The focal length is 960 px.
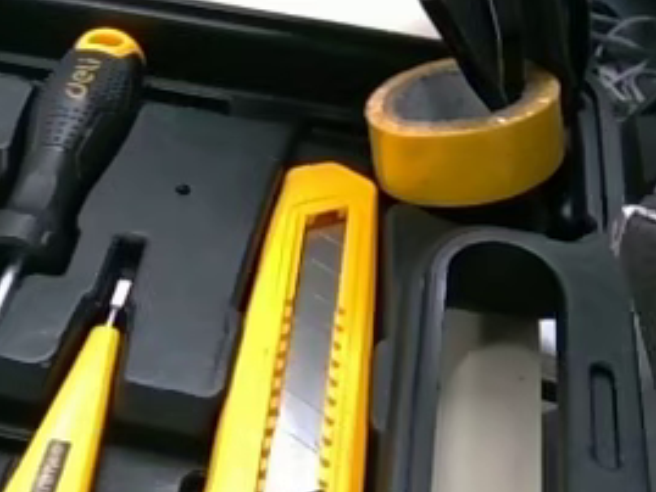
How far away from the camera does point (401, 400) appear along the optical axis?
0.630 feet

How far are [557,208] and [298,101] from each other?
7.6 centimetres

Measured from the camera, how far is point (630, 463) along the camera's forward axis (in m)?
0.186

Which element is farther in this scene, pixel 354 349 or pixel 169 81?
pixel 169 81

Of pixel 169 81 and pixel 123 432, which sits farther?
pixel 169 81

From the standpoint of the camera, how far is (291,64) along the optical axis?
264 mm

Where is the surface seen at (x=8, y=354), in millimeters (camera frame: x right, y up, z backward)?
(-67, -23, -194)

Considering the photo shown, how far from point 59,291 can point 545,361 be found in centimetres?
11.7

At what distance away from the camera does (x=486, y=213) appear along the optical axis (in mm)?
240

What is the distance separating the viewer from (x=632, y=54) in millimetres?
1342

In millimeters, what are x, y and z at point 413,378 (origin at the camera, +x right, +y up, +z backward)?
(17, -27, -195)

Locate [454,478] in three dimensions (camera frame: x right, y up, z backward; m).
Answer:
(0.028, -0.053, -0.218)

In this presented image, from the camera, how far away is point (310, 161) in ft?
0.836

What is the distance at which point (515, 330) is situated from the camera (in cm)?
24.6

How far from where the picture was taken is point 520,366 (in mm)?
240

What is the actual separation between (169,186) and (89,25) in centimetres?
6.4

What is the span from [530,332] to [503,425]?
0.028 metres

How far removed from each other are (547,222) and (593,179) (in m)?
0.015

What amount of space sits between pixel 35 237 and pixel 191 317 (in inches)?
1.58

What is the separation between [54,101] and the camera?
0.237 m
